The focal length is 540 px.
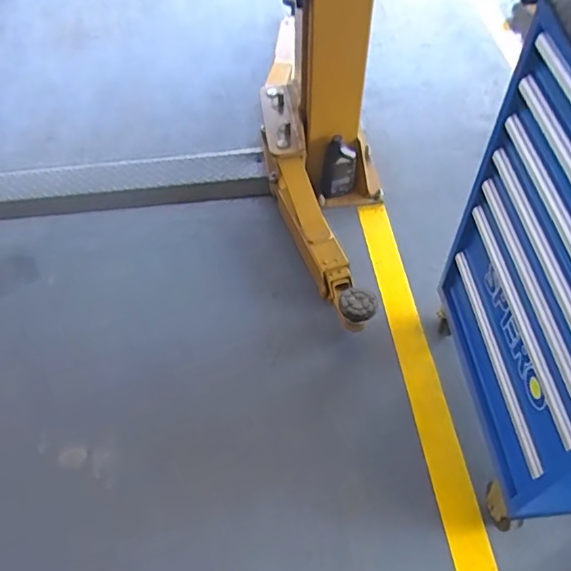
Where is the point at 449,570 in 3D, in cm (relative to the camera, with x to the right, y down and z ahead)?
(40.6, 70.8, 124.7)

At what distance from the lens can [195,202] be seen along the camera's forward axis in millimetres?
2084

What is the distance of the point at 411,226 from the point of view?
80.13 inches

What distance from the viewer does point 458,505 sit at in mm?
1315

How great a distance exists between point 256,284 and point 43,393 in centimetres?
76.3

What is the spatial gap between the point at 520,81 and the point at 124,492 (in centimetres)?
134.4

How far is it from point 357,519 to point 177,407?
61.2cm

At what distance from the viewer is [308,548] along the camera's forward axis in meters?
1.329

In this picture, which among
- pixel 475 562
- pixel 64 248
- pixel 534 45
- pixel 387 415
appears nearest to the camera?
pixel 534 45

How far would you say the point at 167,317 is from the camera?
5.909ft

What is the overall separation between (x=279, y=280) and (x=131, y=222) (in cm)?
61.5

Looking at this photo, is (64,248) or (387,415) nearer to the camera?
(387,415)

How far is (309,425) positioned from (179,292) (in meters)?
0.675

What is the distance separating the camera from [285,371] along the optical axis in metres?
1.607

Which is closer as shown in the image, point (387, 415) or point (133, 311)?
point (387, 415)

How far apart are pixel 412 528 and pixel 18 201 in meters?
1.748

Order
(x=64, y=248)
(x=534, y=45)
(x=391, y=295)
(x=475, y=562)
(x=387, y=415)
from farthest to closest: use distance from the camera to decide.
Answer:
1. (x=64, y=248)
2. (x=391, y=295)
3. (x=387, y=415)
4. (x=475, y=562)
5. (x=534, y=45)

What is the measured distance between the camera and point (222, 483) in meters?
1.424

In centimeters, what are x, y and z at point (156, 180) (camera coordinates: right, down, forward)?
(-48.6, -38.0, 209.4)

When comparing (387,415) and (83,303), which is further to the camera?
(83,303)

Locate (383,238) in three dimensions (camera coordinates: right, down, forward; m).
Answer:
(0.348, -0.157, 1.964)

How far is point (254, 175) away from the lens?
2114 mm

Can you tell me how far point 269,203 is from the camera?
81.32 inches
